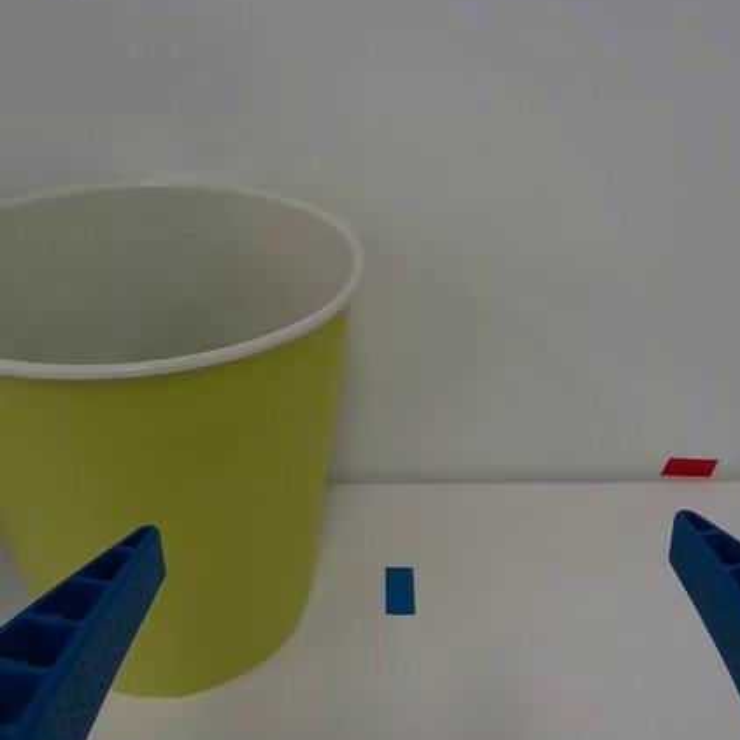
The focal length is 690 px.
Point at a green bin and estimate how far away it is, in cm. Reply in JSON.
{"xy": [176, 479], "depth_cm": 28.1}
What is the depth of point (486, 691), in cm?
38.9
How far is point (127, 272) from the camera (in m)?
0.413
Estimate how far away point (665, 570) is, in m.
0.481
